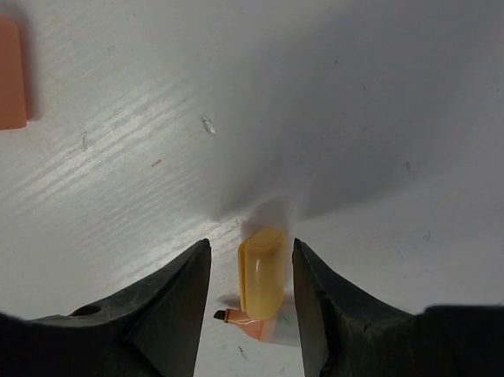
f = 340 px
**Figure out whether the orange cap at (0, 84) lies left or right of the hand.**
left

**Would the hand remain short of the orange cap at (0, 84) following a 7 cm forward move along its axis?**
no

**In 3D, how far are the fingertips from the yellow cap at (262, 252) (centimeters)? Digits only.**
0.5

